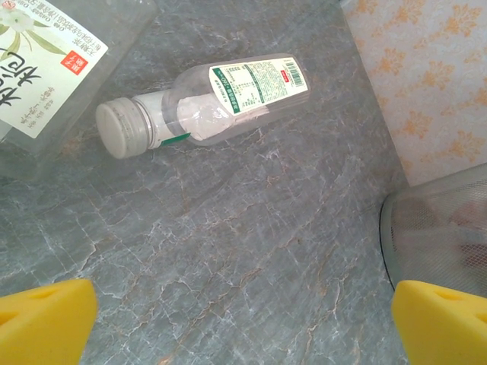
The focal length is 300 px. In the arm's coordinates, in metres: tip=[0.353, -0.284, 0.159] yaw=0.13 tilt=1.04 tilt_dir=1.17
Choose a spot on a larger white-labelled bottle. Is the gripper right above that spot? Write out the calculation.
Larger white-labelled bottle: pixel (46, 68)
Going straight down, the gripper lands at: (104, 300)
Offset right in the picture ≈ -0.067 m
Offset up in the picture ≈ 0.120 m
Picture right, in the arm's axes = (cos(yaw), sin(yaw)) = (cos(0.13), sin(0.13)) = (0.992, 0.130)
Picture up, in the arm's axes = (-sin(yaw), cos(yaw)) = (-0.130, 0.992)
Move = offset right · picture right + offset up · picture up = -0.067 · (0.992, 0.130) + 0.120 · (-0.130, 0.992) = (-0.082, 0.110) m
Target = tip + move = (0.353, -0.284) + (-0.082, 0.110) = (0.271, -0.174) m
Distance to move = √((-0.082)² + 0.110²) = 0.137 m
Lined up (within 0.02 m)? 0.137 ≥ 0.02, so no
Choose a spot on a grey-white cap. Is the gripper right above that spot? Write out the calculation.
Grey-white cap: pixel (124, 129)
Going straight down, the gripper lands at: (104, 300)
Offset right in the picture ≈ -0.018 m (measured parallel to the ground, though from here the point appears right of the landing spot)
Offset up in the picture ≈ 0.102 m
Picture right, in the arm's axes = (cos(yaw), sin(yaw)) = (cos(0.13), sin(0.13)) = (0.992, 0.130)
Picture up, in the arm's axes = (-sin(yaw), cos(yaw)) = (-0.130, 0.992)
Move = offset right · picture right + offset up · picture up = -0.018 · (0.992, 0.130) + 0.102 · (-0.130, 0.992) = (-0.031, 0.099) m
Target = tip + move = (0.353, -0.284) + (-0.031, 0.099) = (0.322, -0.185) m
Distance to move = √((-0.031)² + 0.099²) = 0.104 m
Lined up (within 0.02 m)? 0.104 ≥ 0.02, so no
